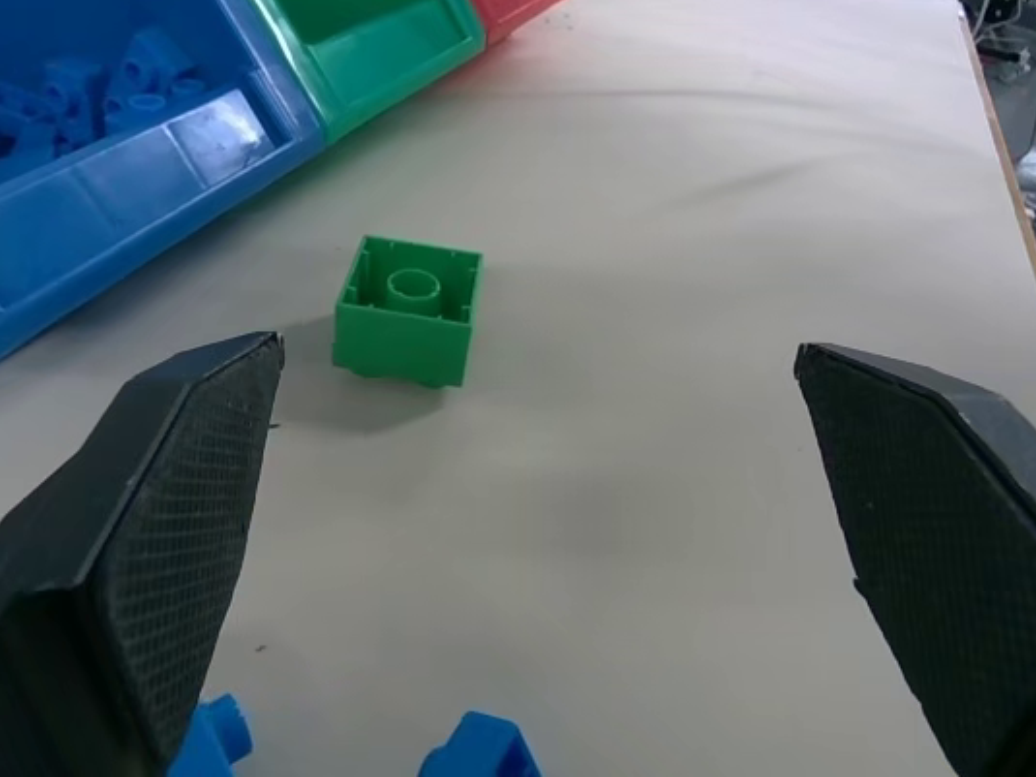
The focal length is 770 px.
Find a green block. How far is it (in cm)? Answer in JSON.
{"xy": [403, 322], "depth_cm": 18.3}
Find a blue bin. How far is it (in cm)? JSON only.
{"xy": [68, 186], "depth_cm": 17.2}
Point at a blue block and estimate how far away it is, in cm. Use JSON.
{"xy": [485, 746], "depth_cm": 11.2}
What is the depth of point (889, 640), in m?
0.080
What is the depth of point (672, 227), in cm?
27.5
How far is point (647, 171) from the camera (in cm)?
30.8
